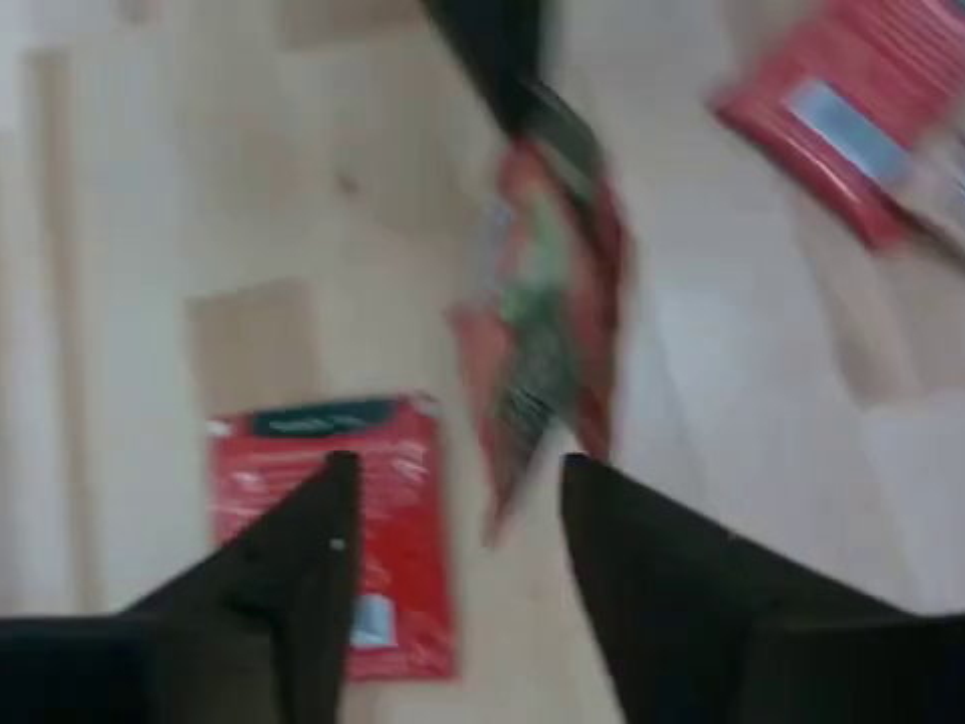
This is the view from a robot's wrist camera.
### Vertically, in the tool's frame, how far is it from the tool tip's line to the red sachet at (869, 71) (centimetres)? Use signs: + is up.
6.9

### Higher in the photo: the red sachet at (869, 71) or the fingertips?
the red sachet at (869, 71)

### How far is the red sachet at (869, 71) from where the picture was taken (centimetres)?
18.1

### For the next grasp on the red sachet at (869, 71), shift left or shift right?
right

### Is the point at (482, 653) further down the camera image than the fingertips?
yes

